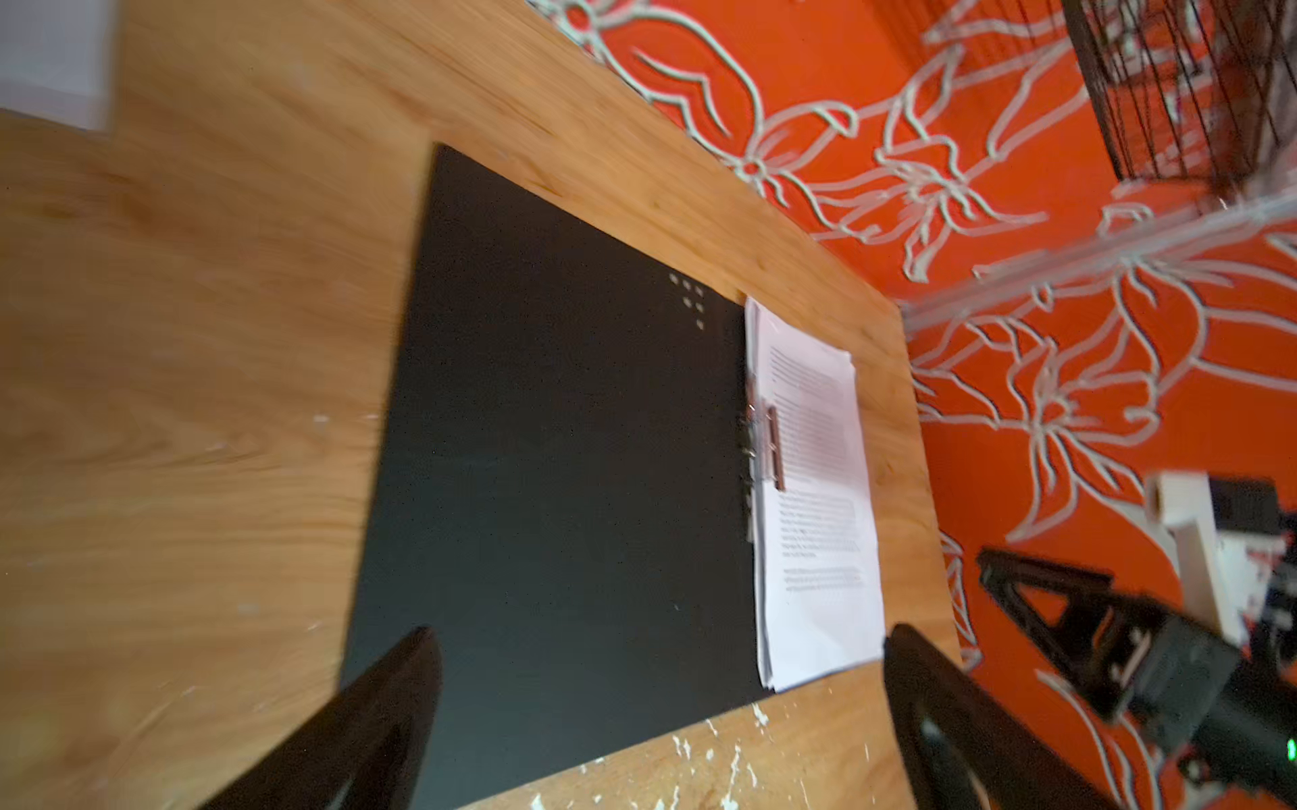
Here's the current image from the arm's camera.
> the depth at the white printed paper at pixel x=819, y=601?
40.9cm.
